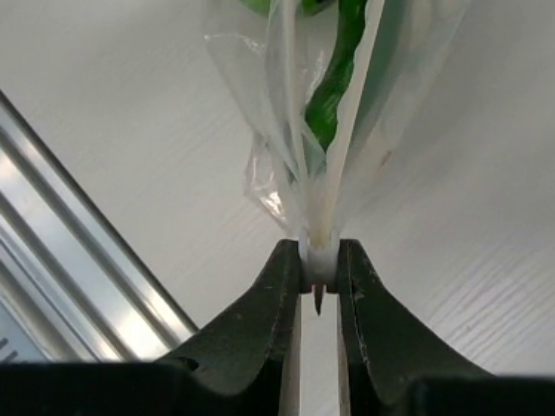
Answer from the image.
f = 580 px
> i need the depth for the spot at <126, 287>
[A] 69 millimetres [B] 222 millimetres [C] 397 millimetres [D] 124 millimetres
C
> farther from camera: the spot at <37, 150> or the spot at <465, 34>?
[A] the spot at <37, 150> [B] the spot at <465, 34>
A
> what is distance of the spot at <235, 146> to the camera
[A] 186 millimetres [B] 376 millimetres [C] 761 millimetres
B
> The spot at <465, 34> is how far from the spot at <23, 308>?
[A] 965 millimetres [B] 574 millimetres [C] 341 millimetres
C
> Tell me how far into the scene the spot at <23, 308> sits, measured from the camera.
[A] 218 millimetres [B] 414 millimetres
B
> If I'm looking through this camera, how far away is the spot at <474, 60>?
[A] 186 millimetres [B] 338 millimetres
B
